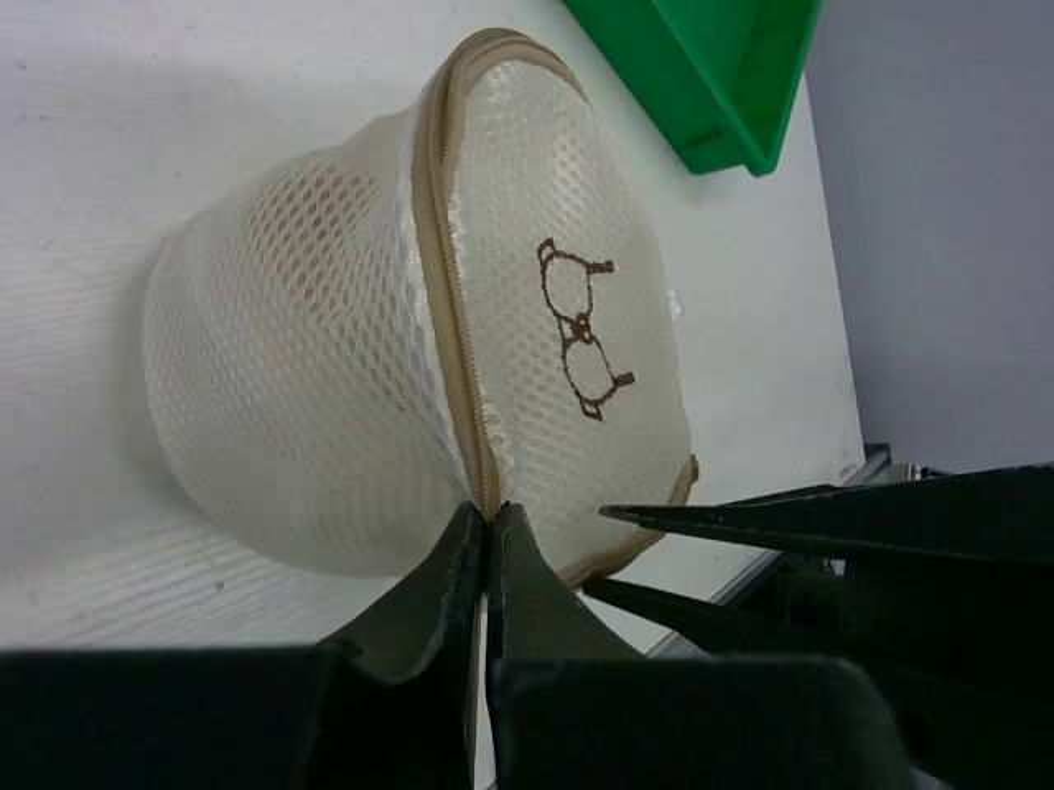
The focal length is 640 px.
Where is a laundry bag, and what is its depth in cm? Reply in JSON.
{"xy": [415, 325], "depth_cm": 13.4}
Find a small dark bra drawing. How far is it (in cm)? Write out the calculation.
Location: (577, 329)
Opposite edges: (573, 255), (602, 405)
Apparent span = √((602 - 573)² + (405 - 255)²) = 153 px
Actual span ≈ 4.4 cm
Distance from the camera = focal length · actual span / apparent span = 640 · 4.4 / 153 = 18.4 cm
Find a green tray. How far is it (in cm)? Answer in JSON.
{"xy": [730, 111], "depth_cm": 43.1}
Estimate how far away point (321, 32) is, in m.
0.301
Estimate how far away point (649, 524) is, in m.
0.171
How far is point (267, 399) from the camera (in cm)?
17.4
